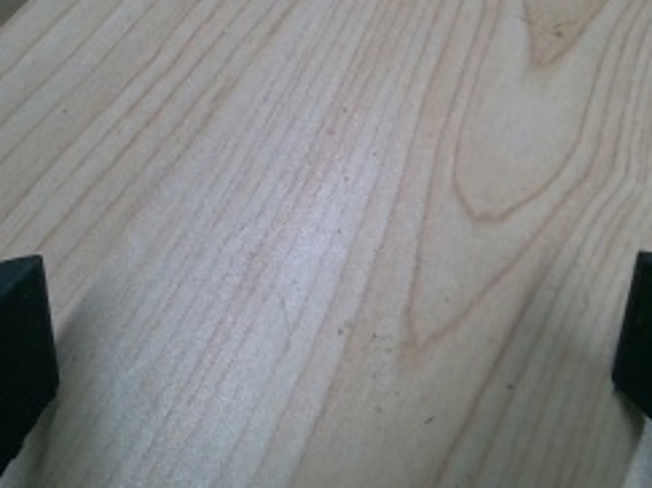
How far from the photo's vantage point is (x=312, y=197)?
5.16 inches

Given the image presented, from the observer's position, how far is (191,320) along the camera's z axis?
11.6cm

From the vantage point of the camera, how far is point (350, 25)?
15.6 centimetres

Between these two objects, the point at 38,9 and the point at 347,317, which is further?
the point at 38,9

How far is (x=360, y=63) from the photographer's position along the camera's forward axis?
150 millimetres

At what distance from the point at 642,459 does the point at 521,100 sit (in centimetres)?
8.4

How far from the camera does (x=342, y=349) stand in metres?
0.116

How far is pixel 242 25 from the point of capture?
153mm

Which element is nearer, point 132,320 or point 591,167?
point 132,320

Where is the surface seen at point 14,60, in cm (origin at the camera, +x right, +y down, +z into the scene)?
(-8.0, -4.7, 14.2)

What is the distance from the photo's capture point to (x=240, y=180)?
0.132 metres

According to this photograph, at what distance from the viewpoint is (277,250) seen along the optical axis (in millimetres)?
125

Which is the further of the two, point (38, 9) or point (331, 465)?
point (38, 9)

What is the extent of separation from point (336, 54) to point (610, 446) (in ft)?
0.349

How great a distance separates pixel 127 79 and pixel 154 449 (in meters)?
0.090

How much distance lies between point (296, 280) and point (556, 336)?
0.176 feet

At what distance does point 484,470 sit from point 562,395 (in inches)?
0.86

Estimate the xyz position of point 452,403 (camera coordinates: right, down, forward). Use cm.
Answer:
(2.4, 3.0, 11.4)

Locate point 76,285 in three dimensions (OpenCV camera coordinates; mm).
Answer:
(-52, 9, 117)

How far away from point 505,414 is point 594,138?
0.072 meters

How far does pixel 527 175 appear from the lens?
5.45 inches
